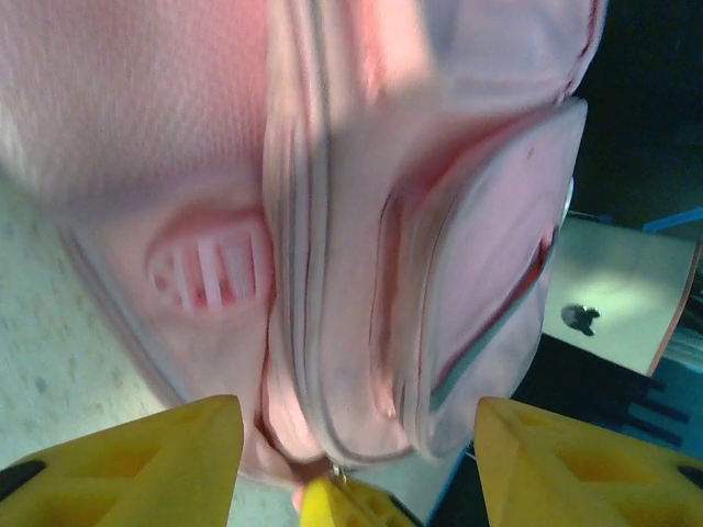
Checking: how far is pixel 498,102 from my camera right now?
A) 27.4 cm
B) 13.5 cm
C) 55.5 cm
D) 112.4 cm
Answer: B)
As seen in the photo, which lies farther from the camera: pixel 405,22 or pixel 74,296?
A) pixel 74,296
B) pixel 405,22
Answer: A)
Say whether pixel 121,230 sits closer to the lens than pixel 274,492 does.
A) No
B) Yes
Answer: B)
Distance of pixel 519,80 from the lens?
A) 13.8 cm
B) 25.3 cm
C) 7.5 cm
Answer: A)
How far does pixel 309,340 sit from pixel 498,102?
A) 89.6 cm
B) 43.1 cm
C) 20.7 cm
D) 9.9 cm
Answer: D)
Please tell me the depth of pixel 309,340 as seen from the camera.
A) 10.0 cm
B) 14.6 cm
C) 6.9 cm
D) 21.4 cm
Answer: B)
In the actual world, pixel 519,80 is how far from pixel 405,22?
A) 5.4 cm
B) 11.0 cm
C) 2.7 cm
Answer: A)
